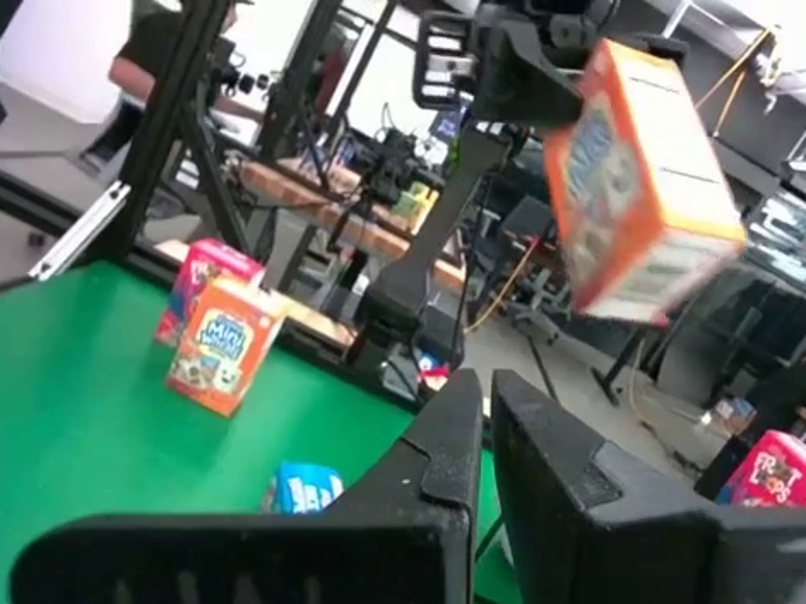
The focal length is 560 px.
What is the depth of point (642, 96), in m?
0.307
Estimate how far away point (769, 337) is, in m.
4.194
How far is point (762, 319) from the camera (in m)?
4.190
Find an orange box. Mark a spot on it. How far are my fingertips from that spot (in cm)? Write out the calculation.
Where the fingertips would meet: at (500, 402), depth ≈ 10.9 cm
Orange box: at (235, 324), depth ≈ 55.6 cm
Forward = object depth − fingertip depth = 55.6 − 10.9 = 44.7 cm
Right of the fingertips ≈ -22.1 cm
Down from the fingertips ≈ -0.2 cm
Total distance = √(forward² + right² + down²) = √(44.7² + (-22.1)² + (-0.2)²) = 49.9 cm
